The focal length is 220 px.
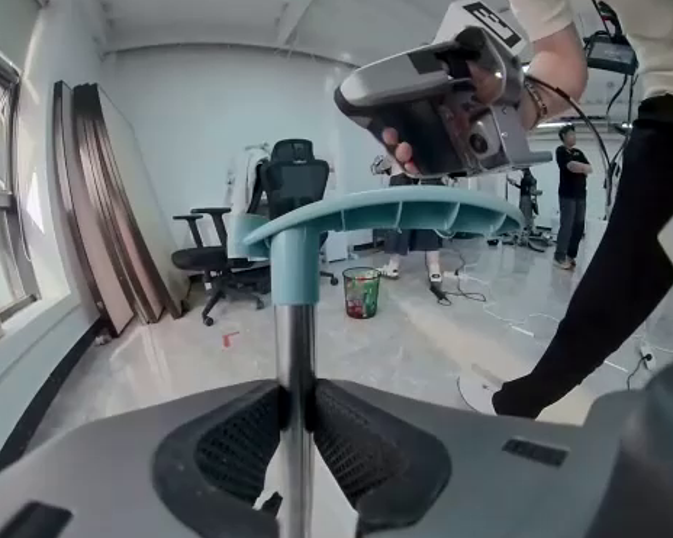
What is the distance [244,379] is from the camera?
2.823 ft

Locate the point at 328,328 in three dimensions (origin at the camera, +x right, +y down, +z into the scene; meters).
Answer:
(-0.043, 0.361, 1.306)

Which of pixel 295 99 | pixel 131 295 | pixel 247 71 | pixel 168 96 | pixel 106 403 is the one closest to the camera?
pixel 106 403

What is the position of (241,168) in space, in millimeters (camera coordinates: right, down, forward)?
(-686, -760, 1451)

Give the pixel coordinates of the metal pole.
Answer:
(295, 340)

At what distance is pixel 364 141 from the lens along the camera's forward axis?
3081mm

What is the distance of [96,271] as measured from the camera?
0.919 metres

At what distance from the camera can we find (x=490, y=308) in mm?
1456

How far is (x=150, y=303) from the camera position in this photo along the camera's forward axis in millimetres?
1236

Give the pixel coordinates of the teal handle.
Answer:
(390, 213)

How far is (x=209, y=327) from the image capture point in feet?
4.166

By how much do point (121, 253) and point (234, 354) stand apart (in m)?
1.091

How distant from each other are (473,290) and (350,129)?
2642 millimetres

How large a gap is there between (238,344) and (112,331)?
3.240 feet

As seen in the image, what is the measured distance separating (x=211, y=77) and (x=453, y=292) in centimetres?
335.1

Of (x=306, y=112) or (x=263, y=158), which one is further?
(x=306, y=112)

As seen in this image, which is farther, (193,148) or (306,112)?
(306,112)

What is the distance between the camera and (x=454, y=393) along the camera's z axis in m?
0.785

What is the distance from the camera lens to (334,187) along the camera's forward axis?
2.930 meters
